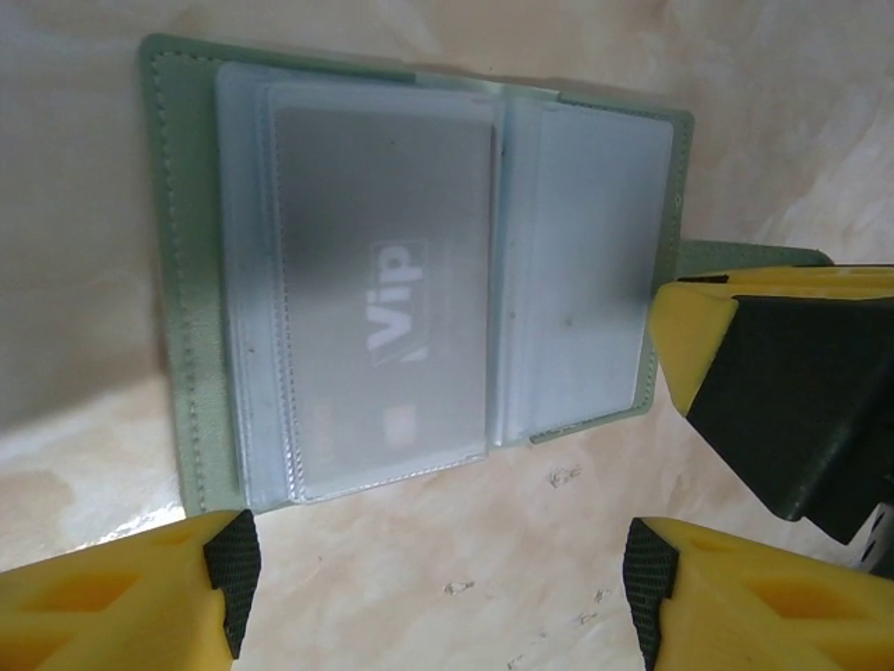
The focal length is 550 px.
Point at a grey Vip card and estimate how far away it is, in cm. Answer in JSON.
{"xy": [383, 192], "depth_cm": 12.6}
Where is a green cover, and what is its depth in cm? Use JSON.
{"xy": [178, 66], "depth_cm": 10.5}
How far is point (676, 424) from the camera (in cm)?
22.4
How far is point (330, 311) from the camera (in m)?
0.126
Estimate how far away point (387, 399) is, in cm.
14.0
